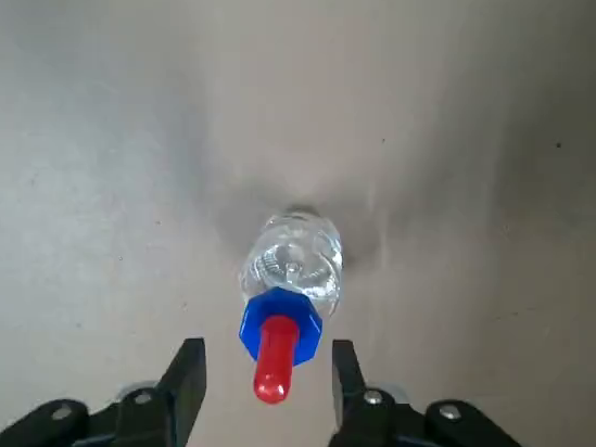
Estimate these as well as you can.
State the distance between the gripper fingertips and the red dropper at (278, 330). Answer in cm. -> About 1.5 centimetres.
